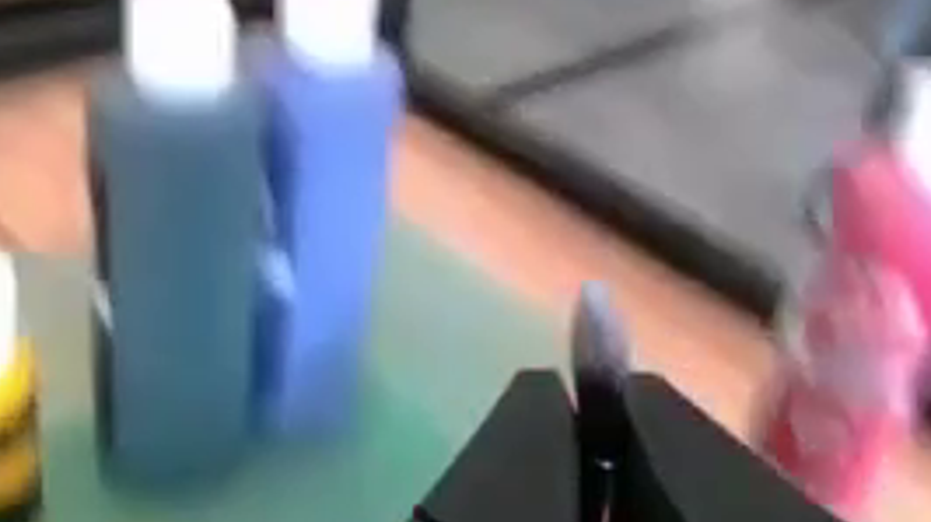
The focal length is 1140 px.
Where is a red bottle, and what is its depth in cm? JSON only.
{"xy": [890, 292], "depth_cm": 34.6}
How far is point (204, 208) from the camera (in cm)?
32.3
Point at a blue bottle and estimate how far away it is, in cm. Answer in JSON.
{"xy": [173, 120], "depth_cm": 30.5}
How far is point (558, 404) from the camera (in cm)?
9.6
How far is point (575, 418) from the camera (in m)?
0.095
